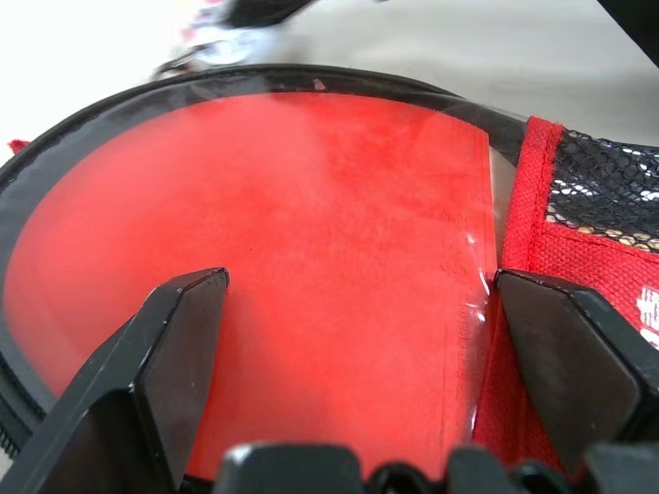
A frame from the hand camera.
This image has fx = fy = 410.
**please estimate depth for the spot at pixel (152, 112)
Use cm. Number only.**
17.4

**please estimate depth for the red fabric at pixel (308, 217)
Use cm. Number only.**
12.9

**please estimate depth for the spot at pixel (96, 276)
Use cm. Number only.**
11.6

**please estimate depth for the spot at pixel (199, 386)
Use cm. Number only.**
7.9

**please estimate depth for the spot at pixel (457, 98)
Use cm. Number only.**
17.1

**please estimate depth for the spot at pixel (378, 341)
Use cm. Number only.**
10.0

